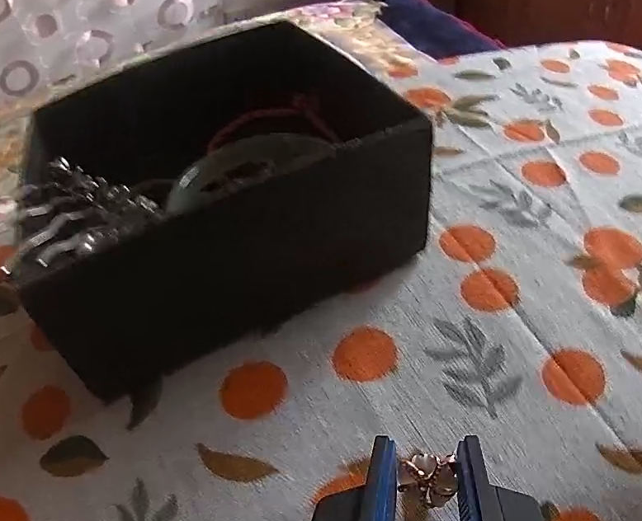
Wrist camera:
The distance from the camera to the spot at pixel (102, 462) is 14.0 cm.
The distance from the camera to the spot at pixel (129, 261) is 12.6 cm.
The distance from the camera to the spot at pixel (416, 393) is 14.4 cm.
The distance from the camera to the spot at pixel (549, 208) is 19.7 cm.
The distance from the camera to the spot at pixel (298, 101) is 22.4 cm.
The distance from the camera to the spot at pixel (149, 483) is 13.4 cm.
